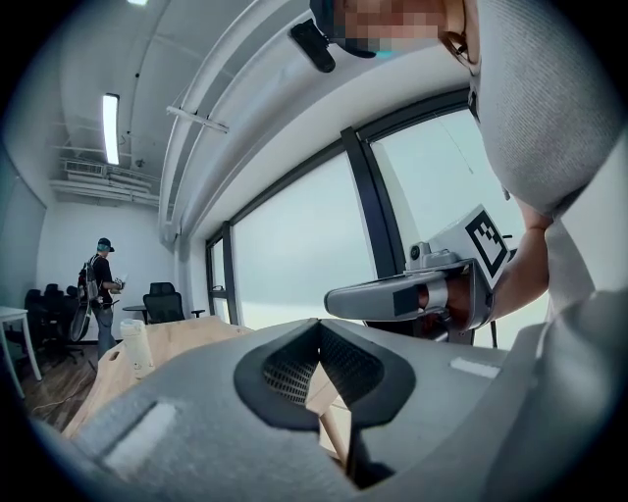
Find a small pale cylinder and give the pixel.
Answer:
(138,348)

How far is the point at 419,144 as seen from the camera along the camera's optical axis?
593 mm

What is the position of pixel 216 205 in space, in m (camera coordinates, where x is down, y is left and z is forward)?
(-0.416, 1.001, 1.272)

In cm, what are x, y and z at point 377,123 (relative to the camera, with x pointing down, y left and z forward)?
(-68.7, -33.0, 64.0)

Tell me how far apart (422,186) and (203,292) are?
9.618ft

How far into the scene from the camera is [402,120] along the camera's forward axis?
1.896 ft

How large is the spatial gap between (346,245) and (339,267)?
0.441 ft

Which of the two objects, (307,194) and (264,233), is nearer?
(307,194)

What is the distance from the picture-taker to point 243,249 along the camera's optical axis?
4.938 feet

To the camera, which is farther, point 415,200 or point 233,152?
point 233,152

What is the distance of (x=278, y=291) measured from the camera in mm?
1143

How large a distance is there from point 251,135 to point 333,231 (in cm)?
88.5

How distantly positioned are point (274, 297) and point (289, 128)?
1202mm

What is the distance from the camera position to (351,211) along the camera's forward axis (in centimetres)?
82.0

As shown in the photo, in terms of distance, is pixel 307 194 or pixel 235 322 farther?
pixel 235 322

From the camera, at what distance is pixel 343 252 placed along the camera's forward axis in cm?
83.7

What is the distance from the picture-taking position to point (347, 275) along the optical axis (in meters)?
0.815

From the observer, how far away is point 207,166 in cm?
101.6
